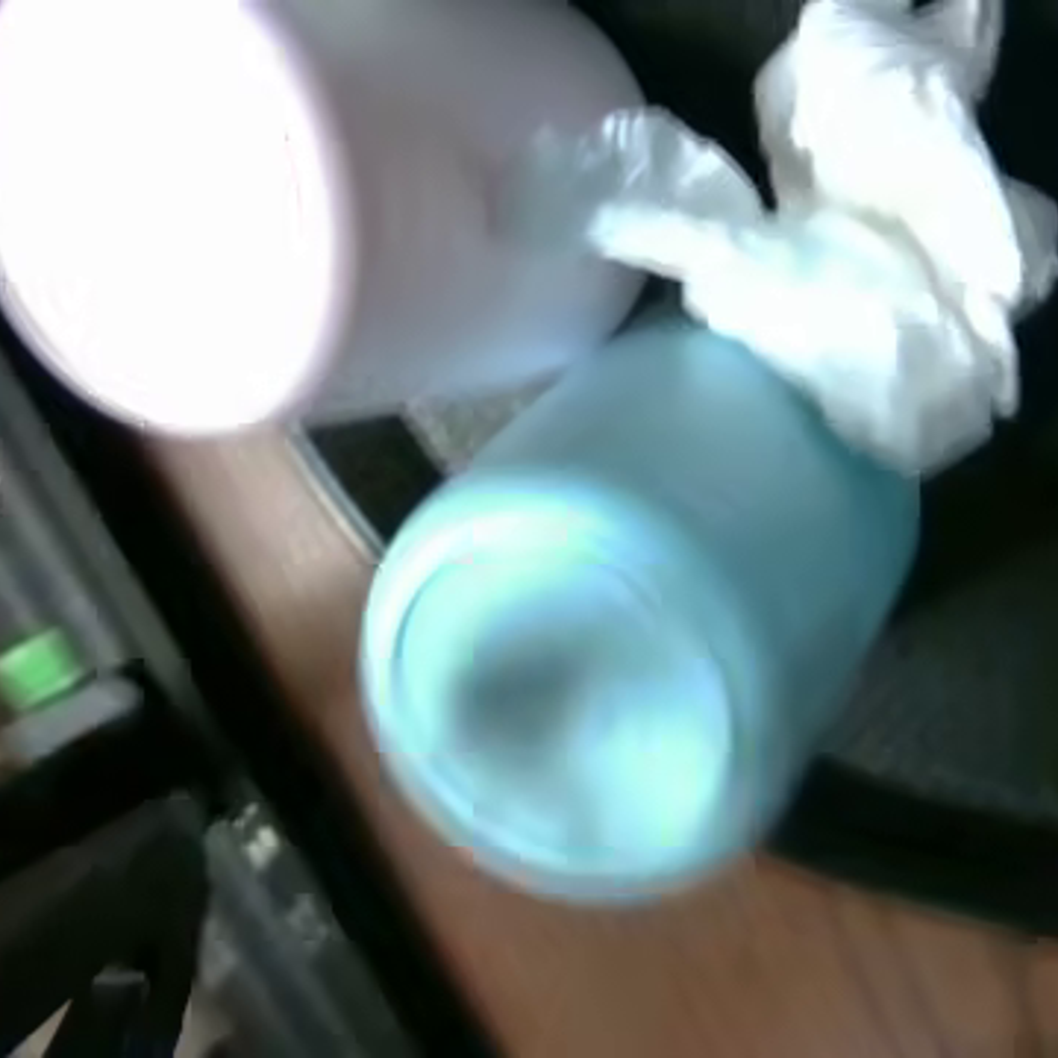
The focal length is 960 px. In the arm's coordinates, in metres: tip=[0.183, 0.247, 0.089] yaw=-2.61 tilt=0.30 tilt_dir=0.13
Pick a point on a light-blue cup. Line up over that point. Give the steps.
Light-blue cup: pixel (601, 648)
Where the gripper would land: (687, 790)
Offset right in the picture ~ -0.011 m
Offset up in the picture ~ 0.016 m
Picture right, in the arm's axes = (cos(yaw), sin(yaw)) = (cos(-2.61), sin(-2.61)) = (-0.862, -0.507)
Picture up, in the arm's axes = (-sin(yaw), cos(yaw)) = (0.507, -0.862)
Move = offset right * picture right + offset up * picture up = -0.011 * (-0.862, -0.507) + 0.016 * (0.507, -0.862) = (0.018, -0.008) m
Goal = tip + move = (0.183, 0.247) + (0.018, -0.008) = (0.201, 0.239) m
Length of the move = sqrt(0.018**2 + (-0.008)**2) = 0.01970 m
Lined up to begin with (within 0.02 m)? 0.01970 < 0.02, so yes
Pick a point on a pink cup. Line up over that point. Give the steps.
Pink cup: pixel (163, 204)
Where the gripper would land: (687, 790)
Offset right in the picture ~ -0.062 m
Offset up in the picture ~ 0.063 m
Picture right, in the arm's axes = (cos(yaw), sin(yaw)) = (cos(-2.61), sin(-2.61)) = (-0.862, -0.507)
Picture up, in the arm's axes = (-sin(yaw), cos(yaw)) = (0.507, -0.862)
Move = offset right * picture right + offset up * picture up = -0.062 * (-0.862, -0.507) + 0.063 * (0.507, -0.862) = (0.085, -0.023) m
Goal = tip + move = (0.183, 0.247) + (0.085, -0.023) = (0.268, 0.224) m
Length of the move = sqrt(0.085**2 + (-0.023)**2) = 0.088 m
Lined up to begin with (within 0.02 m)? 0.088 >= 0.02, so no
